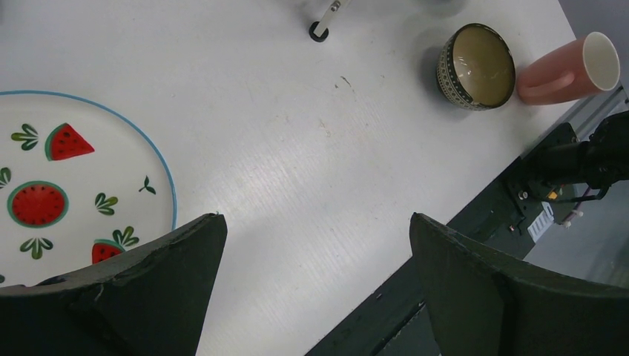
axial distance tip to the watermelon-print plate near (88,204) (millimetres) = 84
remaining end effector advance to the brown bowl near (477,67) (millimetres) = 337
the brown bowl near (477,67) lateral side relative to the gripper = right
